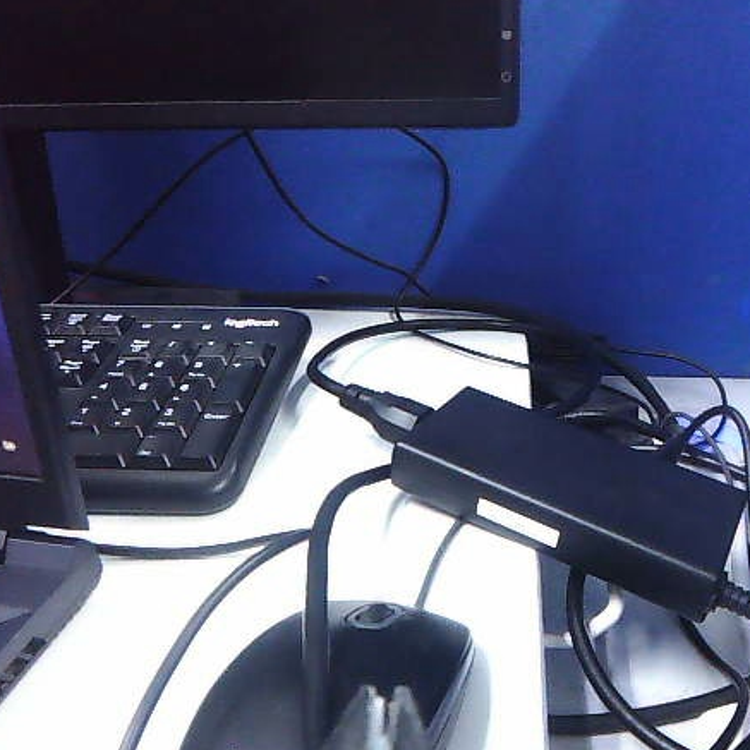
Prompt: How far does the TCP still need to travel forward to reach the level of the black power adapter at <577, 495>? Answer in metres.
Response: 0.173 m

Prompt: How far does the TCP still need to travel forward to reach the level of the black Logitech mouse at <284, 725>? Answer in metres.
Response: 0.053 m

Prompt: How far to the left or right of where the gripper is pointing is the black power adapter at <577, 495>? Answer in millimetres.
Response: Right by 52 mm

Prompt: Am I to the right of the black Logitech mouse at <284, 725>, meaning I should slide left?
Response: Yes

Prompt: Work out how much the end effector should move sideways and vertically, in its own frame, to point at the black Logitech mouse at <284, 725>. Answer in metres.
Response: Left by 0.032 m, down by 0.079 m

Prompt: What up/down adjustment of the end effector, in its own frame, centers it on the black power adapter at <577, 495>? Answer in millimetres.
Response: Down by 106 mm

